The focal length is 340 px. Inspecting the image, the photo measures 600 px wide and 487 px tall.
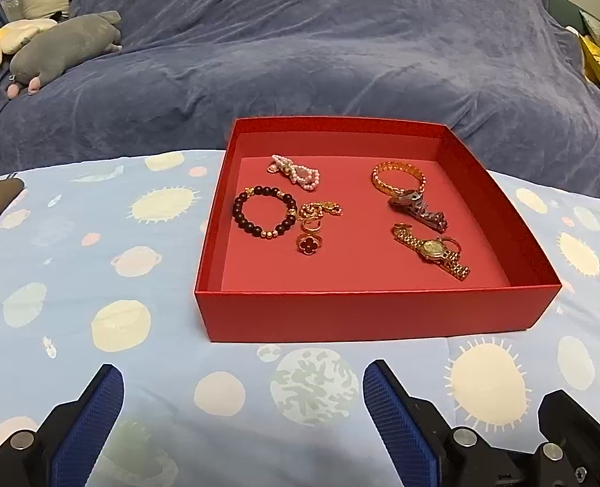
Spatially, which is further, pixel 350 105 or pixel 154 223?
pixel 350 105

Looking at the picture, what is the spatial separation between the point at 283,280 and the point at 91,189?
0.831 ft

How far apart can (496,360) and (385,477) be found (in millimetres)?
113

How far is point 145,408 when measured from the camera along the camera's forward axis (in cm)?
16.8

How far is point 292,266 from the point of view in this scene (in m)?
0.26

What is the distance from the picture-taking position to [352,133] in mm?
365

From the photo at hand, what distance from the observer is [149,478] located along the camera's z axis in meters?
0.14

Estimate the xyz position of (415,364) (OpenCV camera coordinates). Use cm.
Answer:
(7.5, 7.3, 20.0)

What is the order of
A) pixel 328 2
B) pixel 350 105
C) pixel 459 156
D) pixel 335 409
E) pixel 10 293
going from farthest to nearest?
pixel 328 2 → pixel 350 105 → pixel 459 156 → pixel 10 293 → pixel 335 409

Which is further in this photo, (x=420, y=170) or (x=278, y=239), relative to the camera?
(x=420, y=170)

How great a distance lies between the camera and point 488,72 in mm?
812

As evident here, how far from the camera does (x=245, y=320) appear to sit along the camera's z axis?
0.623 feet

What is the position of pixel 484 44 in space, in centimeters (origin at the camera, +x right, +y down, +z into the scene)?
(66.4, -69.1, 92.3)

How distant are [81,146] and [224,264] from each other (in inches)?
31.11

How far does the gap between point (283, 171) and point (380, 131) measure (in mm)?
120

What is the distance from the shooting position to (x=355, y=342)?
0.21m

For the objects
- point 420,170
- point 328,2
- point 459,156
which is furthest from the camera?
point 328,2

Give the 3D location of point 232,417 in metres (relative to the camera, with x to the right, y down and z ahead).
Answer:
(-0.035, 0.095, 0.169)

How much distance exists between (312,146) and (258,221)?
0.422ft

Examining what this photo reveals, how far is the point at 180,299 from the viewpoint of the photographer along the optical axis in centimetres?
22.9

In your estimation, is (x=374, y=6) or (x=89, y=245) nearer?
(x=89, y=245)

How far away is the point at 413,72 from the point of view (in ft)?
2.42

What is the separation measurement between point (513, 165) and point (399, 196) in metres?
0.68
